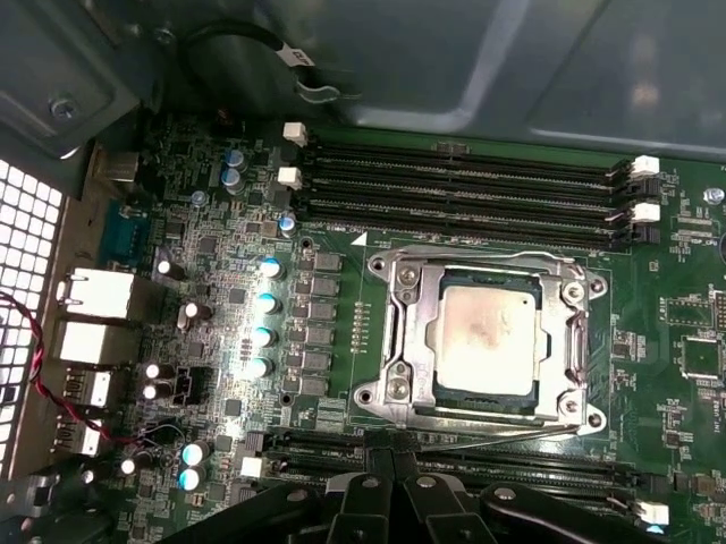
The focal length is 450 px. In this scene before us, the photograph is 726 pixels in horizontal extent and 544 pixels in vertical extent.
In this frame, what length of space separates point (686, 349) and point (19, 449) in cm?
25.6

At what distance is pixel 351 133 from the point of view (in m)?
0.204

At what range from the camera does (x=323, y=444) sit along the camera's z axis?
177 mm

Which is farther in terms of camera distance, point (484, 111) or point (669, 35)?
point (484, 111)

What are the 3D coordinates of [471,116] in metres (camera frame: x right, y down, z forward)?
(0.046, -0.069, 0.191)

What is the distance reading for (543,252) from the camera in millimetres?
189

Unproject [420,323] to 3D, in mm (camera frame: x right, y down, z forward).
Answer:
(23, 18, 183)

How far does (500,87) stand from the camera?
0.168 meters

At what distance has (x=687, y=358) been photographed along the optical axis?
186 mm

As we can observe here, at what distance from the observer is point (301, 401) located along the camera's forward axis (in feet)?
0.604

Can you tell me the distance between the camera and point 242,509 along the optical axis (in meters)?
0.097

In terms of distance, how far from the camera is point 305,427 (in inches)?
7.18

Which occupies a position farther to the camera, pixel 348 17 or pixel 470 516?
pixel 348 17

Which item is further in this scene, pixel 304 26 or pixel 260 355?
pixel 260 355

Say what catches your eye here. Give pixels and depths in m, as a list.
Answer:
- thin silver cpu cover [567, 341]: 0.181 m
- small square silver-topped cpu [488, 338]: 0.180 m
- locking lever [508, 439]: 0.179 m

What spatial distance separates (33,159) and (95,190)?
0.102ft

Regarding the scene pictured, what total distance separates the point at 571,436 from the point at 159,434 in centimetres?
16.3

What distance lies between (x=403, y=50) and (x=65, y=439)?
190mm
